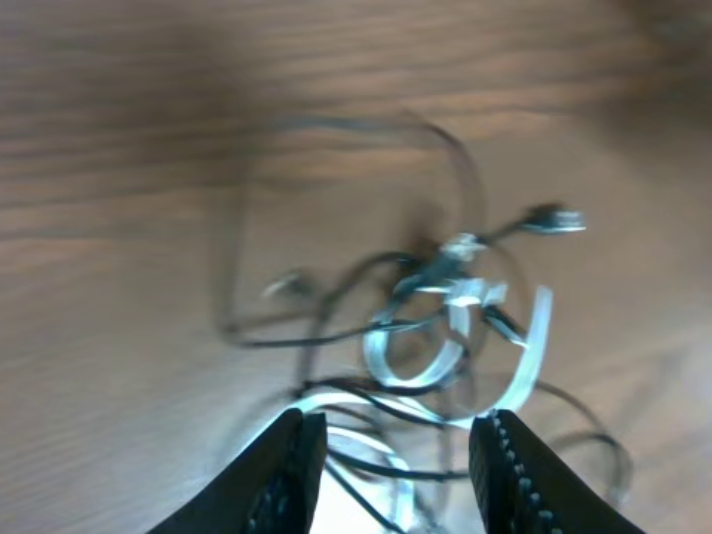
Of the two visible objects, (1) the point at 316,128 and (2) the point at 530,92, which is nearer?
(1) the point at 316,128

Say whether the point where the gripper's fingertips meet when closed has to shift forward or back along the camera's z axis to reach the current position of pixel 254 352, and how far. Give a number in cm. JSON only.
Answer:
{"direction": "forward", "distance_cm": 16.5}

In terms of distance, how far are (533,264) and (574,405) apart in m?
0.095

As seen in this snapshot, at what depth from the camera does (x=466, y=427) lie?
11.02 inches

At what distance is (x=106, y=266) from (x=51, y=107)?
0.083 metres

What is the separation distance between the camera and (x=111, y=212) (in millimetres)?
252

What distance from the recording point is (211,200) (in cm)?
26.2

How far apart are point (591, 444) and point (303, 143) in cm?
25.9

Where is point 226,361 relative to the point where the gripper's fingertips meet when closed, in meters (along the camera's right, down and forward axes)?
(-0.074, 0.015, 0.161)

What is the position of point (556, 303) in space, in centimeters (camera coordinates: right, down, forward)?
(13.0, 2.3, 30.0)

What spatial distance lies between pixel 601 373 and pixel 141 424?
0.272 m

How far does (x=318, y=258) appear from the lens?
0.889 feet

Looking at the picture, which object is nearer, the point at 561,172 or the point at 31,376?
the point at 31,376

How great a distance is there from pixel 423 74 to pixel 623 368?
0.762ft

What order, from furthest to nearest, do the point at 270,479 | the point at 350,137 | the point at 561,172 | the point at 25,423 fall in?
1. the point at 561,172
2. the point at 350,137
3. the point at 25,423
4. the point at 270,479

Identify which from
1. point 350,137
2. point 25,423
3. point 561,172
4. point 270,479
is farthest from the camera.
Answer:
point 561,172

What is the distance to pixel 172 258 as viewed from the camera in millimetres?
256

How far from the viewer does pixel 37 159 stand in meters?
0.247

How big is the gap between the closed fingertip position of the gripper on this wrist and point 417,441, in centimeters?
19.2

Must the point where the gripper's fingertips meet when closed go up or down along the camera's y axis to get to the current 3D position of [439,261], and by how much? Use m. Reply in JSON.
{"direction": "up", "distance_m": 0.037}

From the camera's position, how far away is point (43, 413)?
0.780ft

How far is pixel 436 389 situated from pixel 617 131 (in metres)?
0.221

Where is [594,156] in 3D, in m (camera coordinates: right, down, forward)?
(0.164, -0.076, 0.317)

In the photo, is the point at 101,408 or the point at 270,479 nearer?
the point at 270,479

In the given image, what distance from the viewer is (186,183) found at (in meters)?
0.260

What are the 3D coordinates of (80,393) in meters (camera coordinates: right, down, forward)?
(-0.131, 0.061, 0.241)

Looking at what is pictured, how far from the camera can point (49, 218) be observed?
0.806 feet
